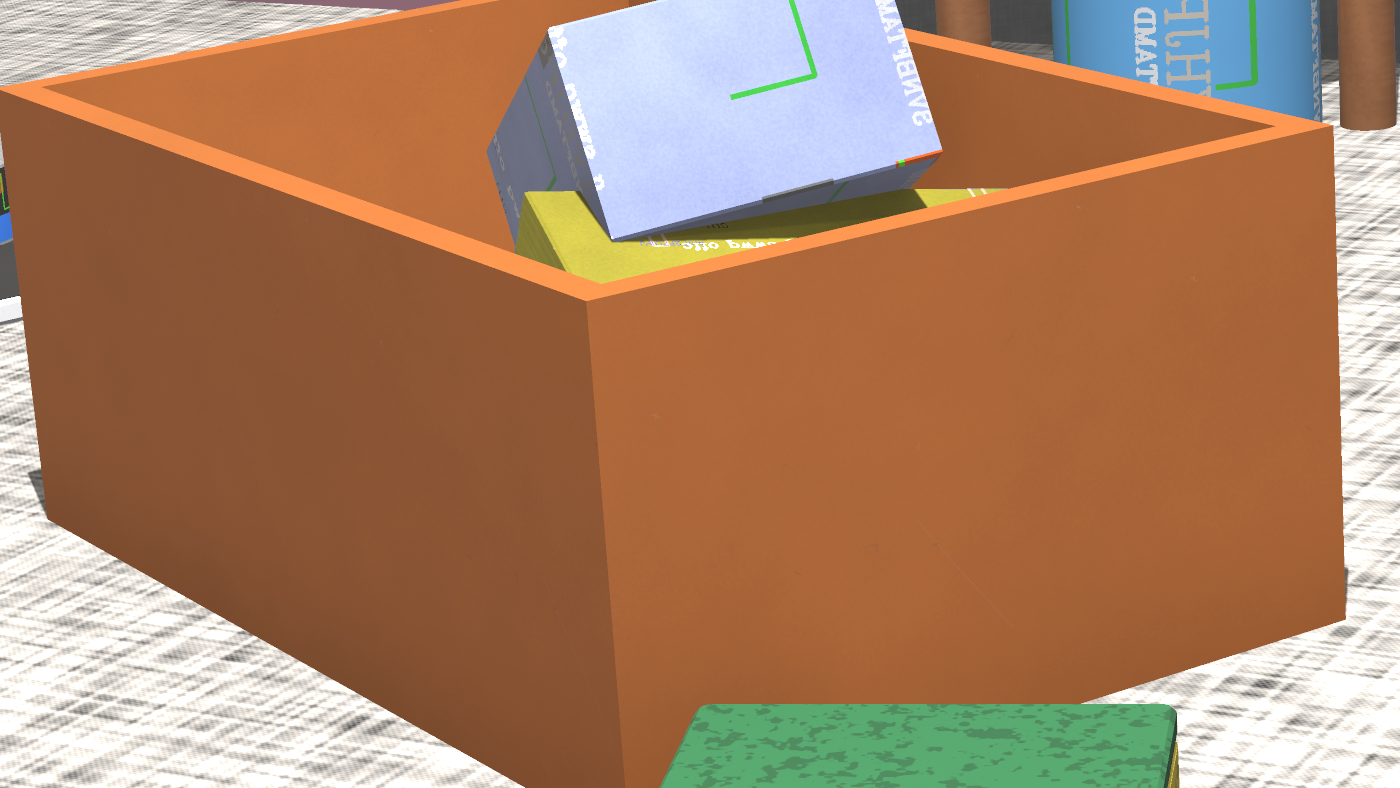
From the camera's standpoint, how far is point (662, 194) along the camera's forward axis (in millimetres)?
938

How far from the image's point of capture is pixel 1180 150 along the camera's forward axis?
0.912 meters

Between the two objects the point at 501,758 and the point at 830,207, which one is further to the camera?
the point at 830,207

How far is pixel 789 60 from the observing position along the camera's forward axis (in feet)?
3.116

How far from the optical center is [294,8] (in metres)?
1.778

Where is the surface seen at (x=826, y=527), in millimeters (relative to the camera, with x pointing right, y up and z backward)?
(27, -29, -870)

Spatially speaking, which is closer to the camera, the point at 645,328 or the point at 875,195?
the point at 645,328

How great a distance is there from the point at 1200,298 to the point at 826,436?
10.4cm

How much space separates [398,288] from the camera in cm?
89.5

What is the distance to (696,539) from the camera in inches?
33.54

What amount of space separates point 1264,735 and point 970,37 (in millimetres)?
608

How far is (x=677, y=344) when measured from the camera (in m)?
0.839

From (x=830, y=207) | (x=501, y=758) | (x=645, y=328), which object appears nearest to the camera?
(x=645, y=328)

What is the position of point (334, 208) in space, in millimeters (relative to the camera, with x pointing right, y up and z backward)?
(-82, 42, -915)

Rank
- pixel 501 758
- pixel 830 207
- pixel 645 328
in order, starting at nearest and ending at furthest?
pixel 645 328
pixel 501 758
pixel 830 207

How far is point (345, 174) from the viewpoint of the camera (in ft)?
3.679

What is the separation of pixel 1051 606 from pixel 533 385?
137 mm

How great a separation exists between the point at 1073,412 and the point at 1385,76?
0.555m

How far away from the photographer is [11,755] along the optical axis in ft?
3.069

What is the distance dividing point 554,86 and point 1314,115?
0.417m

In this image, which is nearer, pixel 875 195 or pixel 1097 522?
pixel 1097 522

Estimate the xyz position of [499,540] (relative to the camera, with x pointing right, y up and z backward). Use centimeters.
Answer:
(-4.3, -3.2, -88.0)

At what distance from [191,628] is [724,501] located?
208 mm
